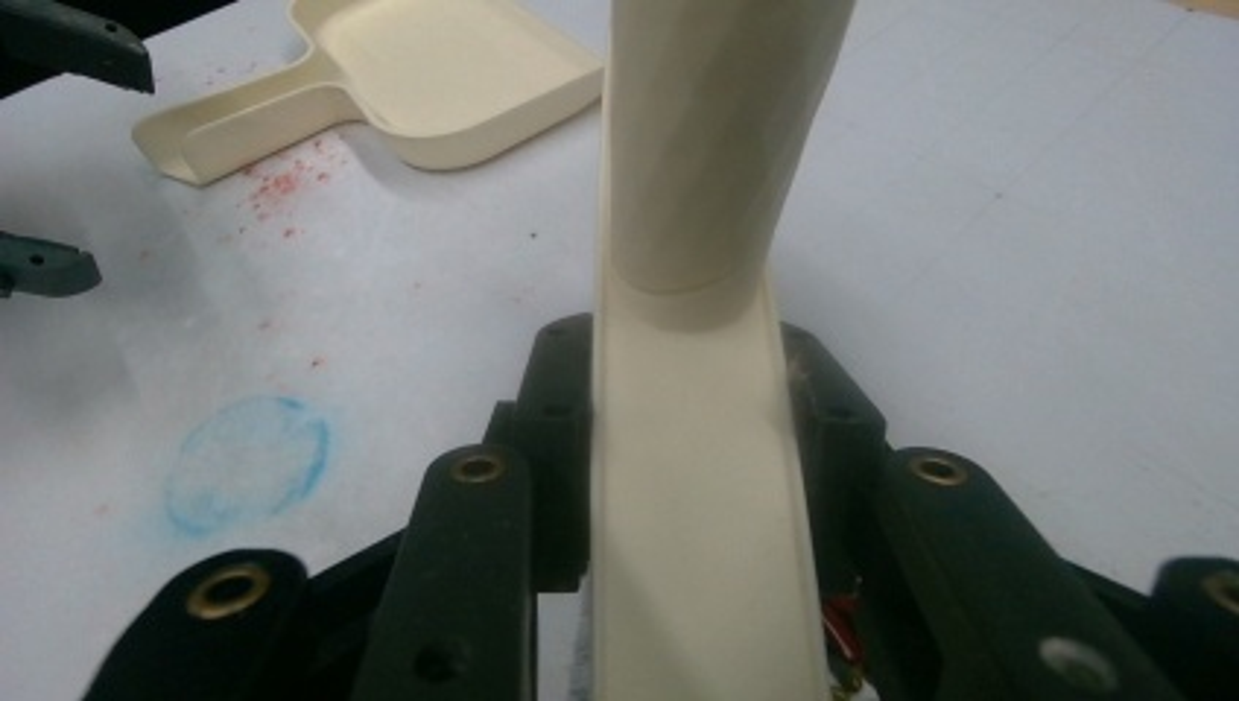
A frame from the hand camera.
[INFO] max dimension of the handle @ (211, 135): 86 millimetres
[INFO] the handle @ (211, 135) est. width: 33 millimetres
